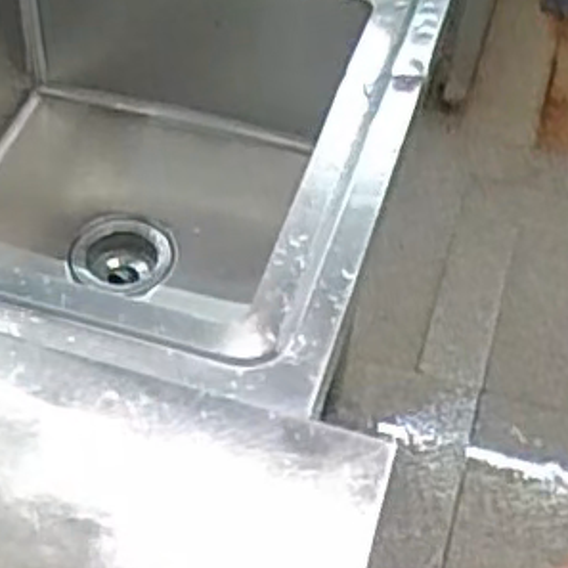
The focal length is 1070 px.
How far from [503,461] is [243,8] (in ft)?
2.571

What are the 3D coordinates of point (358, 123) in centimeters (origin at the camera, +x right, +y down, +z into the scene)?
(6.5, -14.4, 97.5)

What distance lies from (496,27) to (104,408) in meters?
1.692

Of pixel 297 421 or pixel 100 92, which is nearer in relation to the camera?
pixel 297 421

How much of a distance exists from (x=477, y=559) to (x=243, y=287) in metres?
0.599

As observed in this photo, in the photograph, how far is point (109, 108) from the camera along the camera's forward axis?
123.1 centimetres

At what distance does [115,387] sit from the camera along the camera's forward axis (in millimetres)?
753

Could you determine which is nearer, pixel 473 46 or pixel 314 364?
pixel 314 364

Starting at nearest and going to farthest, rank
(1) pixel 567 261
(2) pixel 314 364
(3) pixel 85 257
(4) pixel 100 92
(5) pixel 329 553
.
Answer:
(5) pixel 329 553
(2) pixel 314 364
(3) pixel 85 257
(4) pixel 100 92
(1) pixel 567 261

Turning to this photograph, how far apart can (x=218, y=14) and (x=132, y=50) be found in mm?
128

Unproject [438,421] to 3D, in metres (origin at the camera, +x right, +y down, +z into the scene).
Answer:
(0.224, 0.202, 1.624)

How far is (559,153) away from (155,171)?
103.7cm

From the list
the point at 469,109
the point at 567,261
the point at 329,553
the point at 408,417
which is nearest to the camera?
the point at 329,553

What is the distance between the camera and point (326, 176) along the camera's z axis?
0.925 m

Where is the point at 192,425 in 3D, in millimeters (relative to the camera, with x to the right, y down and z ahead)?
(-63, 97, 736)

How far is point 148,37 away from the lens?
1227 millimetres

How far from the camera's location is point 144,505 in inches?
27.51

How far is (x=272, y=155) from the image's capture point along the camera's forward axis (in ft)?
3.915

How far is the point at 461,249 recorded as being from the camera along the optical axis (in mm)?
1886

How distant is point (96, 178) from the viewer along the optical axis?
121.4 cm

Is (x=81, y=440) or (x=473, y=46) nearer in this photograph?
(x=81, y=440)

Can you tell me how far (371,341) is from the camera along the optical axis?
5.576ft

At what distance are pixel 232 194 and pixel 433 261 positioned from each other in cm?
73.2
